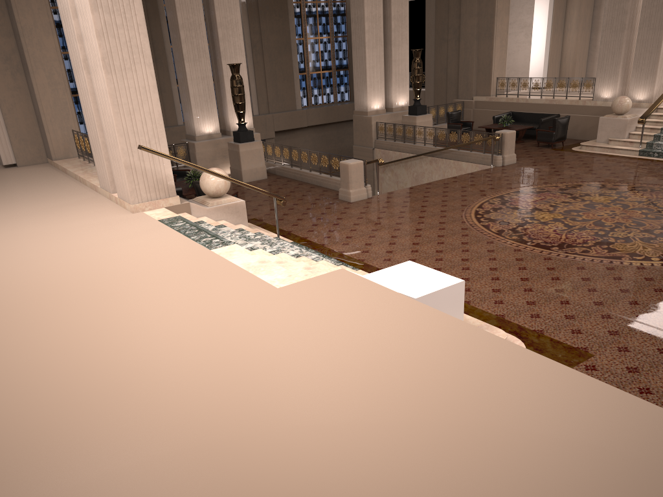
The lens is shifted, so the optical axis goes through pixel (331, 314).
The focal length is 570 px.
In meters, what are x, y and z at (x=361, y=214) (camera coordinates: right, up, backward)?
(0.59, 1.95, -11.19)

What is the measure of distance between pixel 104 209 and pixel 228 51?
8129 mm

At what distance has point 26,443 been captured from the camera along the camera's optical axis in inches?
135

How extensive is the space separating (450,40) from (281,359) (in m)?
19.9

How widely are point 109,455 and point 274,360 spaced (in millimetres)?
1328

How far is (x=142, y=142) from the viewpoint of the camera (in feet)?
26.9

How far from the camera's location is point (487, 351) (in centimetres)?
409

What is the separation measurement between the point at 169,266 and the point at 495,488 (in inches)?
174

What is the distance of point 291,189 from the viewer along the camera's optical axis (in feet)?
44.4

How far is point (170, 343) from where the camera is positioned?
178 inches

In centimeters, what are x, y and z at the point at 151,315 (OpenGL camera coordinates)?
(-159, -1, -504)

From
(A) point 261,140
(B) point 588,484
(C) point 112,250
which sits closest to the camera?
(B) point 588,484

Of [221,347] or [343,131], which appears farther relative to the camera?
[343,131]

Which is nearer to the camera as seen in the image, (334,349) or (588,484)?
(588,484)

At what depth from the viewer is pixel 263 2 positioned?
2171 centimetres

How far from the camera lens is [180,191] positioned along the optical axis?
451 inches

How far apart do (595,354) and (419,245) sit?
13.0 feet

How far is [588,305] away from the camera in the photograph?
6.87m

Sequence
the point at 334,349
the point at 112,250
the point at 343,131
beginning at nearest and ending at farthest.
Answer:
the point at 334,349 → the point at 112,250 → the point at 343,131

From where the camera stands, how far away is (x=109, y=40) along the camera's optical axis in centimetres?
755

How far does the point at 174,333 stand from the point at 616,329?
4.72 metres

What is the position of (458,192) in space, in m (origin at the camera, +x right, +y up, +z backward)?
(2.73, 2.62, -12.30)

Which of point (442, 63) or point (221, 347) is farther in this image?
point (442, 63)
